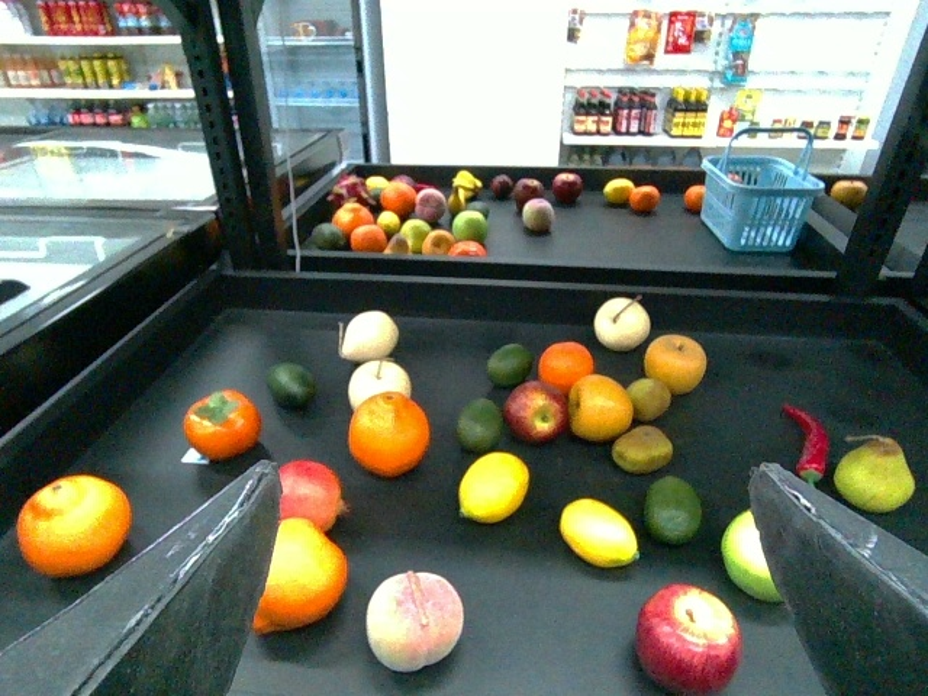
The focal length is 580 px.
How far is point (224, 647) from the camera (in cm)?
8.3
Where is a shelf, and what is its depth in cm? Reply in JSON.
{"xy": [870, 363], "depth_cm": 89.9}
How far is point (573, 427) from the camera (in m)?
0.74
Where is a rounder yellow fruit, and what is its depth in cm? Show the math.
Position in the image: (495, 487)
Edge pixels: (482, 522), (505, 452)
Size in pixels = sqrt((505 - 482)^2 + (522 - 452)^2) = 74 px
Real size: about 8.1 cm
Depth = focal length * real size / size in pixels = 580 * 8.1 / 74 = 63.5 cm
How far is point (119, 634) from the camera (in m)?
0.06
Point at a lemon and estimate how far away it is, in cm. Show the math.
Position in the image: (598, 531)
Edge pixels: (568, 504), (629, 565)
Size in pixels = sqrt((629 - 568)^2 + (565 - 504)^2) = 86 px
Real size: about 8.3 cm
Depth = focal length * real size / size in pixels = 580 * 8.3 / 86 = 56.0 cm
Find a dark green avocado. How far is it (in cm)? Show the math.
Position in the image: (672, 509)
Edge pixels: (673, 476), (673, 544)
Size in pixels = 544 - 476 = 68 px
Real size: about 7.3 cm
Depth = focal length * real size / size in pixels = 580 * 7.3 / 68 = 62.3 cm
